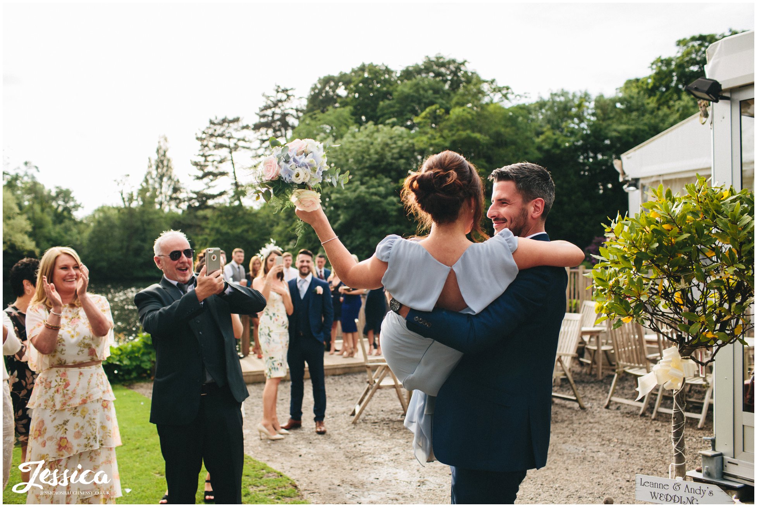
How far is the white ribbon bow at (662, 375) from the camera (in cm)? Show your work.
Opposite edges: (678, 352), (636, 400)
Physical size ≈ 31.6 cm
Size in pixels = sqrt((678 - 636)^2 + (400 - 352)^2) = 64 px
Focal length ≈ 530 px
Depth = focal length * physical size / size in pixels = 530 * 31.6 / 64 = 261.7 cm
